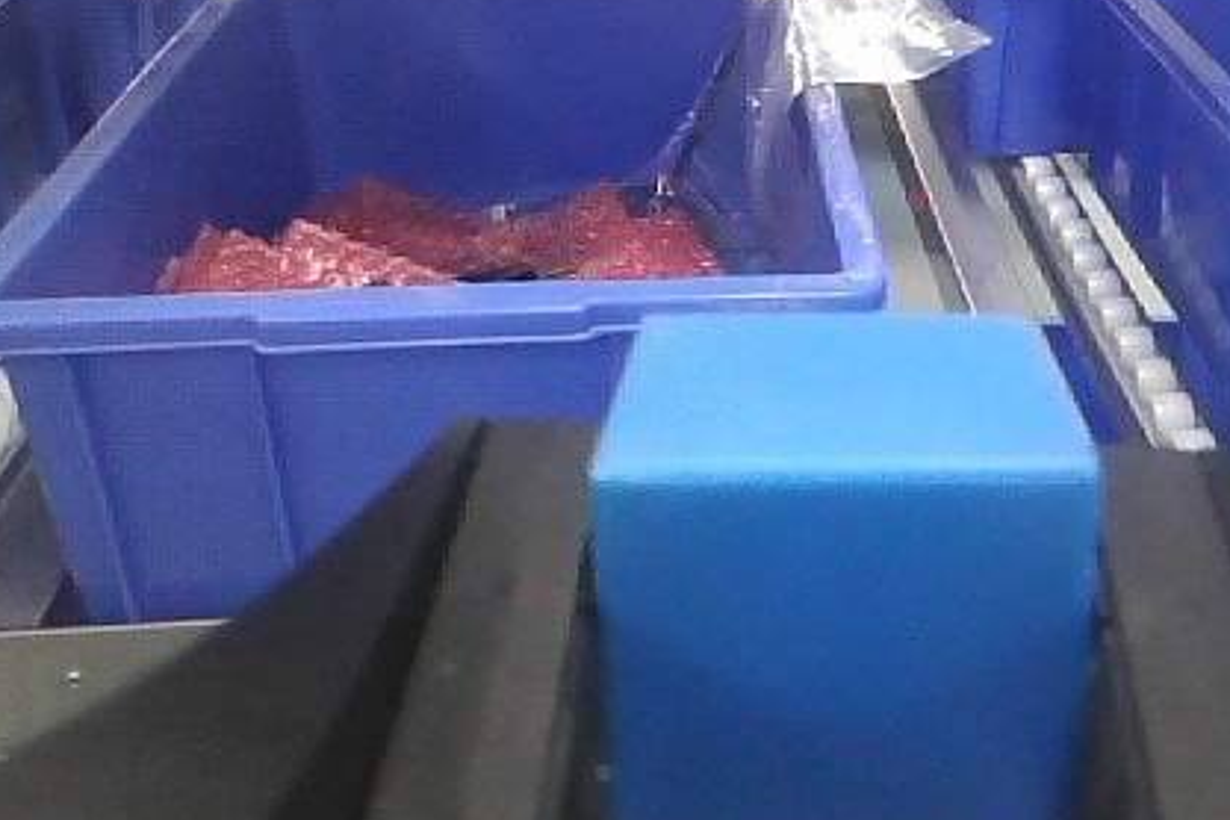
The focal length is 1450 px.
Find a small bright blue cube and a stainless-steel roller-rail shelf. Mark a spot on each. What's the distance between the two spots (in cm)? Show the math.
Small bright blue cube: at (848, 597), depth ≈ 9.6 cm
Stainless-steel roller-rail shelf: at (1110, 305), depth ≈ 88.3 cm
Gap across the image ≈ 18.7 cm
Depth gap = 88.3 - 9.6 = 78.7 cm
Straight-line distance = √(gap across the image² + depth gap²) = √(18.7² + 78.7²) = 80.9 cm
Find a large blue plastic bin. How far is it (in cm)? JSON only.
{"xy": [423, 328], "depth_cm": 54.3}
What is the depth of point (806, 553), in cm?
9.4
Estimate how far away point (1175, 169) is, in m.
0.83
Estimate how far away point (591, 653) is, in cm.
9.3
